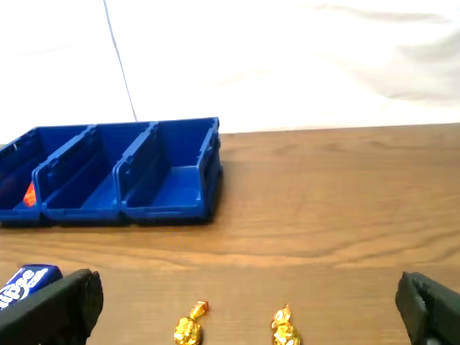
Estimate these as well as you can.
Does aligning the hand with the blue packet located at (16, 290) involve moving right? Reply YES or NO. NO
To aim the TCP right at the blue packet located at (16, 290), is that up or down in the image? down
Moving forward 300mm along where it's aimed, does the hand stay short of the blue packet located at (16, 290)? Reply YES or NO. NO
